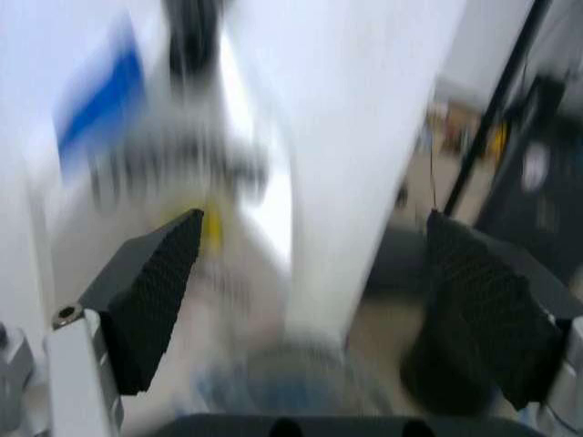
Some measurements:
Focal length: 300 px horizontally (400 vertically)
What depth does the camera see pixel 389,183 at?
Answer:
66.8 centimetres
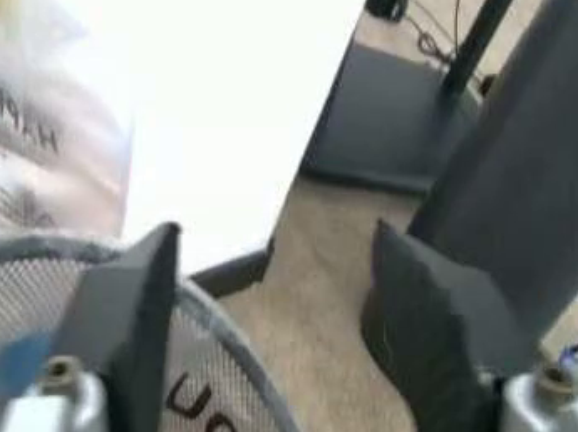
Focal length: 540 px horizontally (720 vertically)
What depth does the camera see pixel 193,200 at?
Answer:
63.5 centimetres
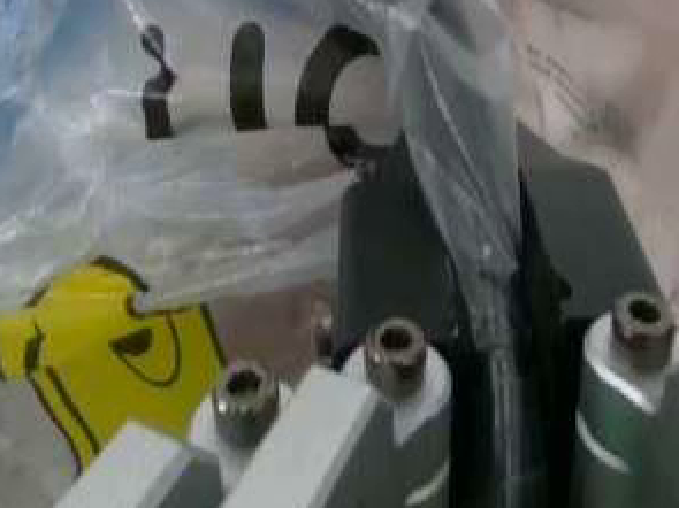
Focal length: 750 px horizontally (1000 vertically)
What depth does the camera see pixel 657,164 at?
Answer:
32.4 centimetres
